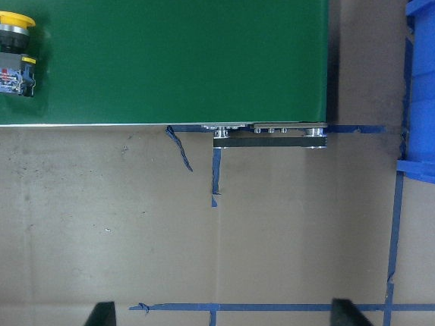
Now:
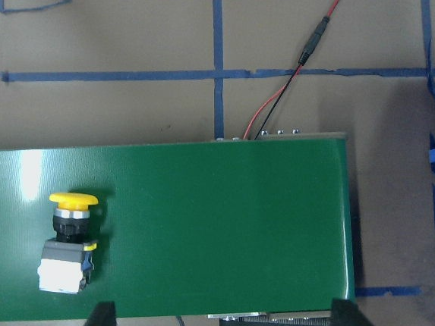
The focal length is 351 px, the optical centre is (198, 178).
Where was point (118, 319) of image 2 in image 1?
[129, 145]
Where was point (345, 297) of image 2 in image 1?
[317, 113]
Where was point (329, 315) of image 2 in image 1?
[303, 125]
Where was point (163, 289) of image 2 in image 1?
[168, 101]
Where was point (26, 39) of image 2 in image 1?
out of view
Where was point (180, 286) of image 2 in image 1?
[182, 100]
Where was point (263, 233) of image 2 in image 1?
[253, 57]
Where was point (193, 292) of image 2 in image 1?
[193, 105]
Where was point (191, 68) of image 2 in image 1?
out of view
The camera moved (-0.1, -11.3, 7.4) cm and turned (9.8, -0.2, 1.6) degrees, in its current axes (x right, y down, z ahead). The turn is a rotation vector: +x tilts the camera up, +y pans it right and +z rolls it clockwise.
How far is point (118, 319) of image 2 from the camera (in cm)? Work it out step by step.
Match in image 1: (129, 145)
Lens distortion: small
Corrected for the turn = (129, 145) rotated by (-9.8, 0.2, -1.6) degrees = (130, 207)
Parallax in y = 207 − 319 = -112 px
Pixels from centre = 207 − 178 = 29 px
Depth = (focal length × move down − pixels from centre × move ahead) / parallax = (351 × (-11.3) − 29 × 7.4) / (-112) = (-3966.3 − 214.6) / (-112) = -4180.9 / (-112) = 37.3 cm
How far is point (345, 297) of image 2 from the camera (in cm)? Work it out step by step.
Match in image 1: (317, 113)
Lens distortion: small
Corrected for the turn = (317, 113) rotated by (-9.8, 0.2, -1.6) degrees = (315, 170)
Parallax in y = 170 − 297 = -127 px
Pixels from centre = 170 − 178 = -8 px
Depth = (focal length × move down − pixels from centre × move ahead) / parallax = (351 × (-11.3) − (-8) × 7.4) / (-127) = (-3966.3 − (-59.2)) / (-127) = -3907.1 / (-127) = 30.8 cm
